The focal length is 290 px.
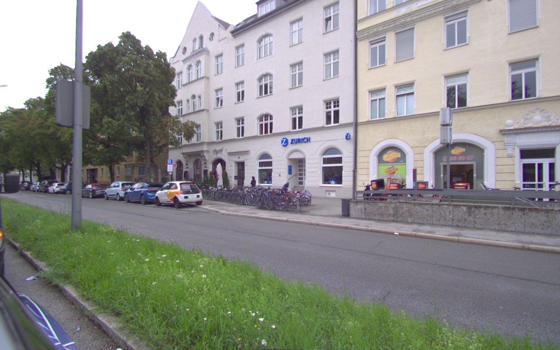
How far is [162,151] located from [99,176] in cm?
1587

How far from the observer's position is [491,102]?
15.4 metres

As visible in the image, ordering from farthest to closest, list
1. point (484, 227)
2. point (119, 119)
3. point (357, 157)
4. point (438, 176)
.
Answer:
point (119, 119), point (357, 157), point (438, 176), point (484, 227)

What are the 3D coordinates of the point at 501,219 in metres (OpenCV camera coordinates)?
(6.54, 1.27, 8.43)

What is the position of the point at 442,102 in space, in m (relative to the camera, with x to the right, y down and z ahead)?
(9.73, -4.03, 16.97)

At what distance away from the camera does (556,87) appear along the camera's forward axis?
13.8 meters

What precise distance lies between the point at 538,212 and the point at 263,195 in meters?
11.0

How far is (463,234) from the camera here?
8.21m

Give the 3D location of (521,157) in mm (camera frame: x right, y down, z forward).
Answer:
(12469, -819, 14762)

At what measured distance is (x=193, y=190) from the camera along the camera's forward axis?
1775 cm

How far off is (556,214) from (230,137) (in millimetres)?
25250

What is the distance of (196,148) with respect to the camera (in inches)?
1277

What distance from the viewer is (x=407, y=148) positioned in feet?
59.4

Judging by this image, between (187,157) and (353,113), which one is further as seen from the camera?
(187,157)

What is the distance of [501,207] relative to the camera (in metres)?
8.49

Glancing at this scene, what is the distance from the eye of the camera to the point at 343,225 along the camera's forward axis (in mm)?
10116

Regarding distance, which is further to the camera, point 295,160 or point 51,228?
point 295,160

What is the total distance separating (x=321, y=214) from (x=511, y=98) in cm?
1169

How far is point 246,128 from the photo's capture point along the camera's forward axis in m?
27.9

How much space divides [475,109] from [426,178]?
4383 mm

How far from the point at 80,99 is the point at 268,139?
65.0 ft

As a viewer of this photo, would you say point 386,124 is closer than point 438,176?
No

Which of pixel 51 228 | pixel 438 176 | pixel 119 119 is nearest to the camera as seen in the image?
pixel 51 228
